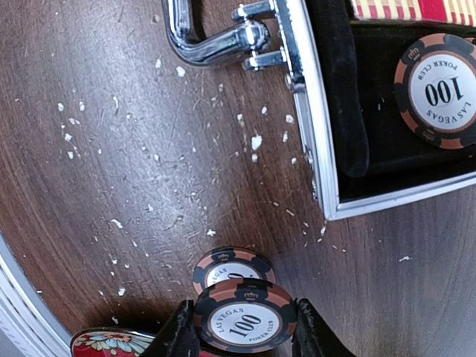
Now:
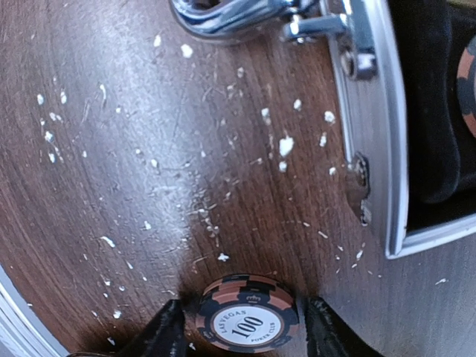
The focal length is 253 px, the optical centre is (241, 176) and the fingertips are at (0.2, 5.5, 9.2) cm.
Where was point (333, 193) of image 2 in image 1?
[296, 178]
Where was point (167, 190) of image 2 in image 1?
[166, 178]
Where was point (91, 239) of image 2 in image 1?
[102, 223]
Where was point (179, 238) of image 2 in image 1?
[176, 217]
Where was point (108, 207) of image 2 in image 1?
[118, 194]
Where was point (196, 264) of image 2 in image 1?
[189, 239]
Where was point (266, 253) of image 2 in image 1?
[245, 228]
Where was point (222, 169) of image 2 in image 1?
[209, 161]
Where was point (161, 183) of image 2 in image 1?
[161, 173]
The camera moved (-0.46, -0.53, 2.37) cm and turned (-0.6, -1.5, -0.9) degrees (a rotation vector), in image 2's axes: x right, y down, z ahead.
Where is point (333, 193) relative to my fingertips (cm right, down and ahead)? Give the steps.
In image 1: (296, 178)
Lens distortion: too large to triangulate
Depth by eye ≈ 7.7 cm
Right of the camera = (x - centre x) · depth / focal length = (333 - 241) · 7.7 / 253 = 2.8 cm
Down from the camera = (y - centre y) · depth / focal length = (193 - 176) · 7.7 / 253 = 0.5 cm
Offset = (right, down, depth) - fingertips = (2.8, 0.5, 7.7) - (0.2, 5.5, 9.2) = (2.6, -5.0, -1.5) cm
Between the fingers? no
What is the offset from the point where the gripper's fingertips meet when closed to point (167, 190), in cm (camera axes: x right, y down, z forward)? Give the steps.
In image 1: (166, 178)
Lens distortion: small
Without the rotation = (166, 178) rotated by (0.6, 1.5, 0.9) degrees = (173, 174)
Disparity in y = 174 - 190 = -16 px
Pixels from centre = 174 - 176 = -2 px
Depth = (focal length · move down - pixels from centre · move ahead) / disparity = (253 · (-0.53) - (-2) · 2.37) / (-16) = (-134.09 - (-4.74)) / (-16) = -129.35 / (-16) = 8.1 cm
Right of the camera = (x - centre x) · depth / focal length = (167 - 241) · 8.1 / 253 = -2.4 cm
Down from the camera = (y - centre y) · depth / focal length = (190 - 176) · 8.1 / 253 = 0.4 cm
Offset = (right, down, depth) - fingertips = (-2.4, 0.4, 8.1) - (0.2, 5.5, 9.2) = (-2.6, -5.1, -1.1) cm
Between the fingers? no
